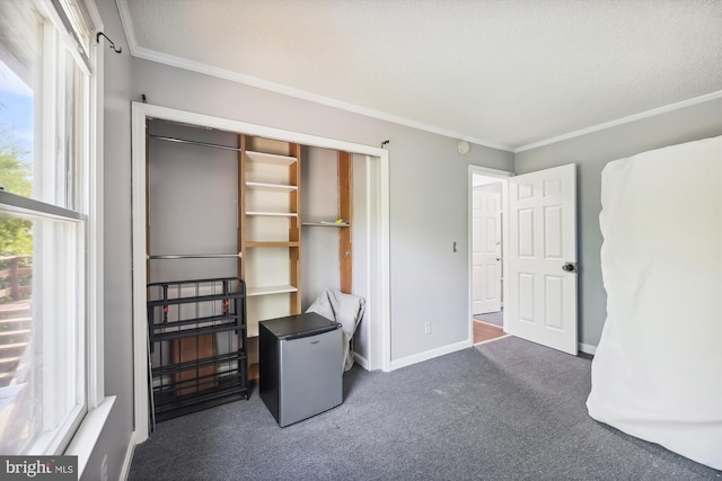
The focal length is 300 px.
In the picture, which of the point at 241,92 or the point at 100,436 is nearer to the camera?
the point at 100,436

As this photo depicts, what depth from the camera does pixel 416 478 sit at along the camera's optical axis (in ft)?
5.13

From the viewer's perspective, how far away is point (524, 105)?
104 inches

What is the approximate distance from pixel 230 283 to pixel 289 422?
49.0 inches

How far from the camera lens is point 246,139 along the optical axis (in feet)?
8.71

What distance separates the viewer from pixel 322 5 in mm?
1497

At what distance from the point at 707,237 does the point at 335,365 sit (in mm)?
2469

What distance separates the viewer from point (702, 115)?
2.52 m

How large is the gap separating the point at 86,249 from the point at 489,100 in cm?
285

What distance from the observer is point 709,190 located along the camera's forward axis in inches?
70.7

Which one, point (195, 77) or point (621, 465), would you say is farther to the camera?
point (195, 77)

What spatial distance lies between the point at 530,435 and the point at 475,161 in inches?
108

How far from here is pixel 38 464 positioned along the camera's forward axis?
0.78m

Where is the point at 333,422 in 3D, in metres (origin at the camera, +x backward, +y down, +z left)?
(-2.03, 1.25, 0.19)

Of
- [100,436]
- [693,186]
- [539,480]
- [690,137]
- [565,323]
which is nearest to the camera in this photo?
[100,436]

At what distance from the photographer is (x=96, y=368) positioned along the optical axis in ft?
3.87

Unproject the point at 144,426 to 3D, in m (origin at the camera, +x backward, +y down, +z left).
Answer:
(-1.85, 1.15, 1.34)

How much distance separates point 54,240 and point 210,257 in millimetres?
1494

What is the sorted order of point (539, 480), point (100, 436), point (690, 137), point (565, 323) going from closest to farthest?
point (100, 436), point (539, 480), point (690, 137), point (565, 323)

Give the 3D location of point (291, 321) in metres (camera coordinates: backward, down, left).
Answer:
(-2.33, 0.63, 0.54)

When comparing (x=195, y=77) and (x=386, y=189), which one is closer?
(x=195, y=77)

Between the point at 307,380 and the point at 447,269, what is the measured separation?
191 cm

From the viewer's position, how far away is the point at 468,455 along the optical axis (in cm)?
172
